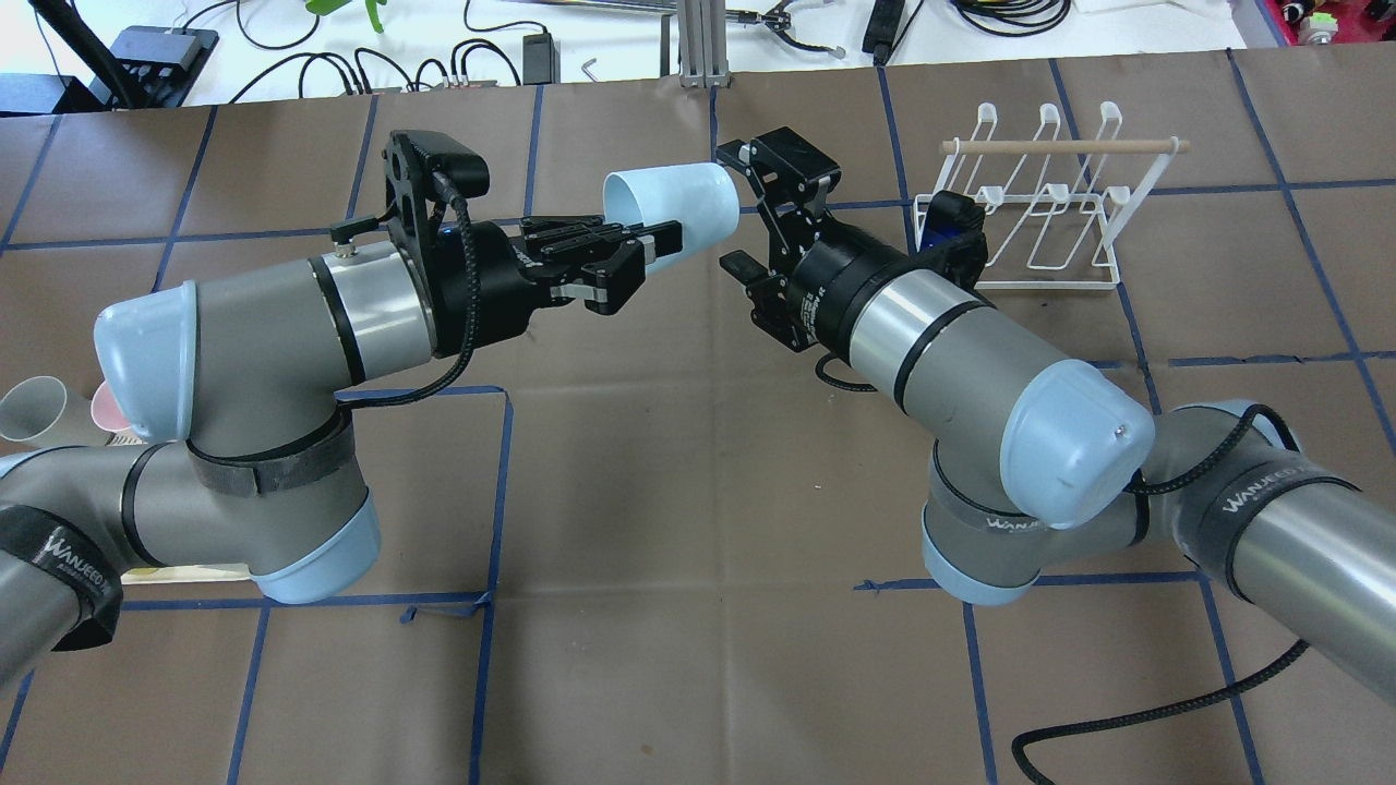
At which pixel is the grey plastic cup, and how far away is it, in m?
(33, 407), 0.862 m
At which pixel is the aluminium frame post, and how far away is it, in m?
(703, 63), 1.032 m
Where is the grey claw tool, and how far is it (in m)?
(778, 19), 1.221 m
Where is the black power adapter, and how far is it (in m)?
(541, 57), 1.204 m
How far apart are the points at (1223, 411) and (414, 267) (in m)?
0.487
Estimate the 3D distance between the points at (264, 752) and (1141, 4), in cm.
154.9
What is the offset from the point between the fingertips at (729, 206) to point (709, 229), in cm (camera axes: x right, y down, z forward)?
-1.5, 1.9, -0.9
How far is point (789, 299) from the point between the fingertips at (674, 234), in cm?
11.0
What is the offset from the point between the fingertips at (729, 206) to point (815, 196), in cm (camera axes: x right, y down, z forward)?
5.0, 1.8, -9.8
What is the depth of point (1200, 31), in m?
1.165
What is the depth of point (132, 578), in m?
0.815
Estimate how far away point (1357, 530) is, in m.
0.350
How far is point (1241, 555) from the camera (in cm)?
39.0
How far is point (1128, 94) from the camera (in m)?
1.028
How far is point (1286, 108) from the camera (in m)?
1.000
